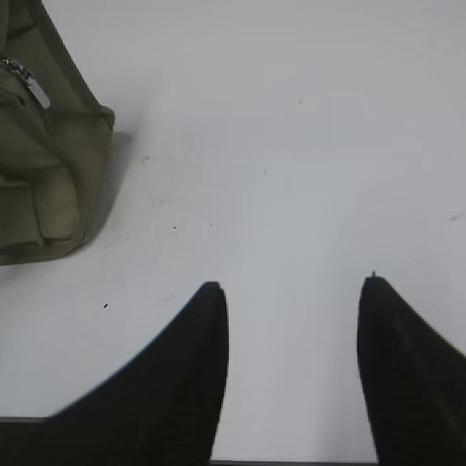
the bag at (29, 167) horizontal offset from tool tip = Left 19.2 cm.
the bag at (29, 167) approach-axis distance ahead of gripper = 25.2 cm.
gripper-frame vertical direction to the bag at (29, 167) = Down.
